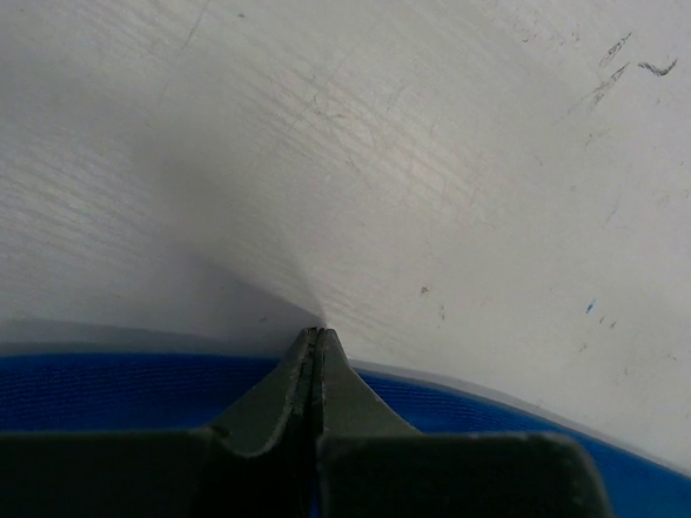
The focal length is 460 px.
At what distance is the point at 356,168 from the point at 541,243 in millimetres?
78

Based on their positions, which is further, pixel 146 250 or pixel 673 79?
pixel 673 79

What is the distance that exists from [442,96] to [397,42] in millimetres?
21

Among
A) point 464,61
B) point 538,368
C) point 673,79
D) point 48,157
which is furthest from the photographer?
point 538,368

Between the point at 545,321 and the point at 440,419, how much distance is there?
0.057 m

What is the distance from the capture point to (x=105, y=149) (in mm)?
115

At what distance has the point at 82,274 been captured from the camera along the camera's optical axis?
0.405 feet

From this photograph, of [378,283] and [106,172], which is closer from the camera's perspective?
[106,172]

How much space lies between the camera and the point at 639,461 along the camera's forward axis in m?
0.233

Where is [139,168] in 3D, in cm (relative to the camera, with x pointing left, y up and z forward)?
(5.4, 2.4, 11.8)

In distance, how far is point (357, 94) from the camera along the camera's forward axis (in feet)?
0.421

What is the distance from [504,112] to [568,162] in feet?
0.108

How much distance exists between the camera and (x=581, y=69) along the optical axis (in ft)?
0.479

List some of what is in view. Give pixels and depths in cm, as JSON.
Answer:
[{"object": "blue towel", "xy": [101, 389], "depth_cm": 12.8}]

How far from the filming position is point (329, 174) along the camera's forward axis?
0.134 metres

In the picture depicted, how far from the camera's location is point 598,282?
182 mm

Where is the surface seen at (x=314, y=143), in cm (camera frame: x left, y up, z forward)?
(0.9, 3.3, 12.9)

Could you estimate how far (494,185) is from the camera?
0.498ft
